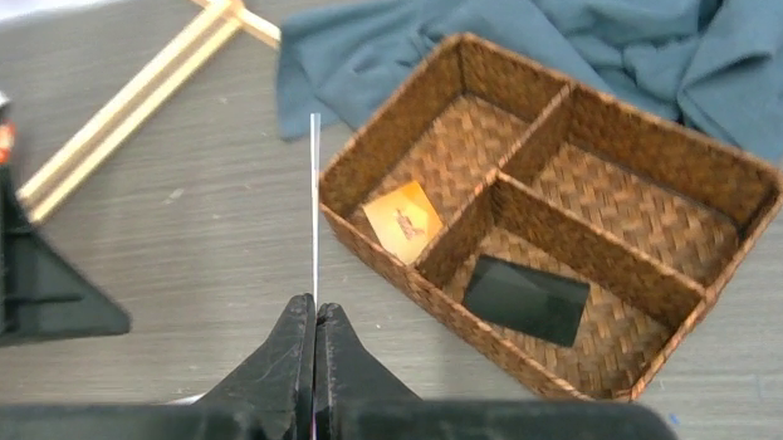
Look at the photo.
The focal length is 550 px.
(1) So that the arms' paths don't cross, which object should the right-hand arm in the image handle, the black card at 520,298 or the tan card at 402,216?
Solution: The black card
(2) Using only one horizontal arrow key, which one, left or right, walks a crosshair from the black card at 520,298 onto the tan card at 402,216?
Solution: Left
